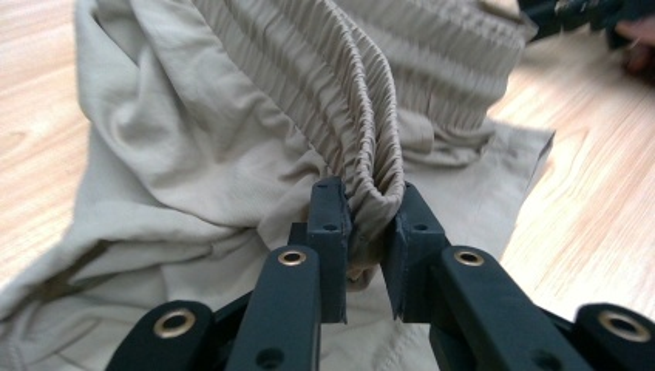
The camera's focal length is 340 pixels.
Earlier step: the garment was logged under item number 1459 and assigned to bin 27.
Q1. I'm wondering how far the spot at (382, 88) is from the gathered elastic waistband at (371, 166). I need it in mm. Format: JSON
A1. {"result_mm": 39}

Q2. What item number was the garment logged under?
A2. The garment was logged under item number 1459.

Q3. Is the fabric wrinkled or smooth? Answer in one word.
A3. Wrinkled

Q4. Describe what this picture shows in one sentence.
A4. A black gripper pinches the gathered elastic band of a beige garment lying on a light wood-grain surface, with part of another black device and some fingers at the top right.

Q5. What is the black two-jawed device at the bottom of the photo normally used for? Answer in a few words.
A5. Gripping and holding objects

